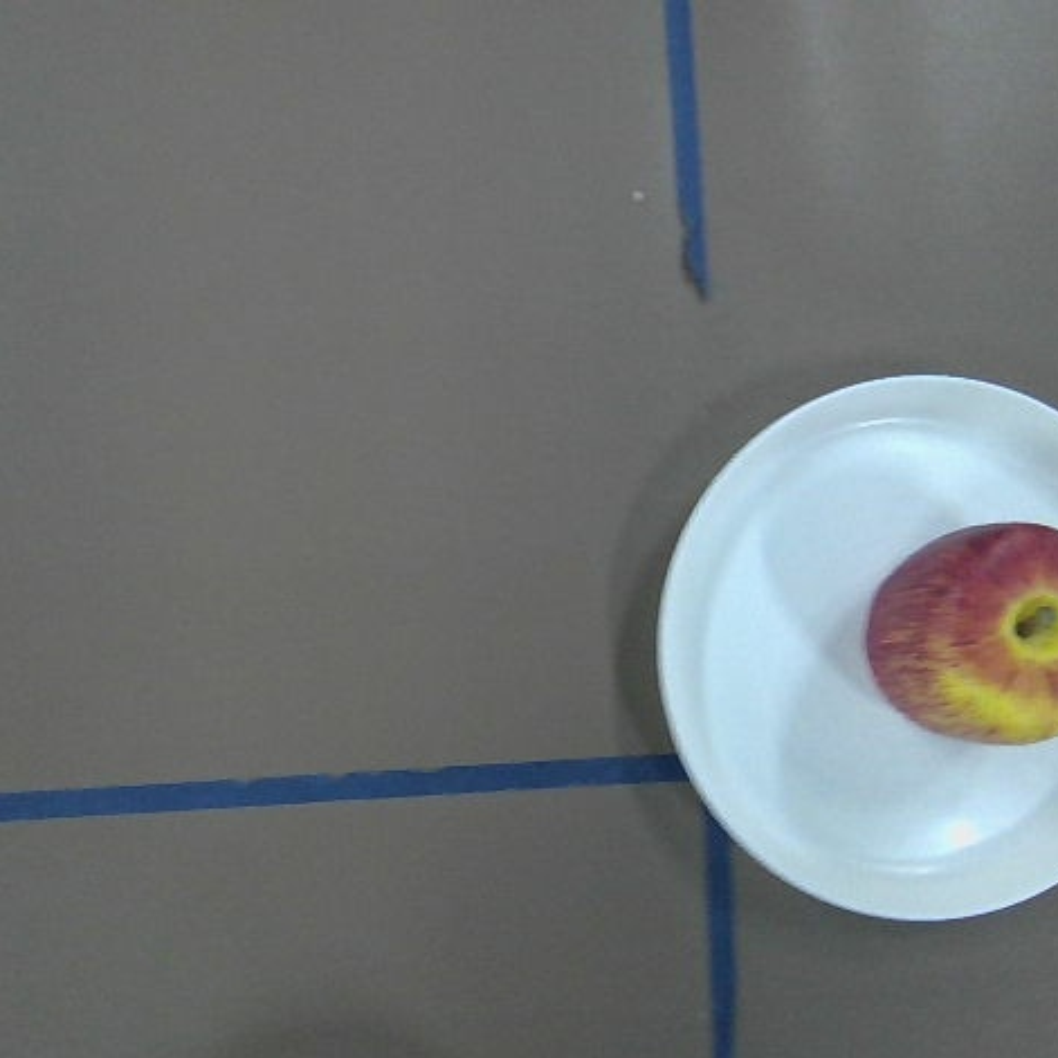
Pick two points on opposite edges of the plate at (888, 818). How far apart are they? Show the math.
Actual size ≈ 19.1 cm
Edge pixels: (918, 376), (918, 919)
Apparent size = 919 - 376 = 543 px
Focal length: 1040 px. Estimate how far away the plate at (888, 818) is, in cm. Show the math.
Depth = focal length × actual size / apparent size = 1040 × 19.1 / 543 = 36.6 cm
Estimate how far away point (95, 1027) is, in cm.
36.4
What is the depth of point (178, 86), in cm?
38.9
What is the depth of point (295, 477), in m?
0.38
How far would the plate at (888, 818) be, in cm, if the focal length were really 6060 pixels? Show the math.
Depth = focal length × actual size / apparent size = 6060 × 19.1 / 543 = 213.2 cm
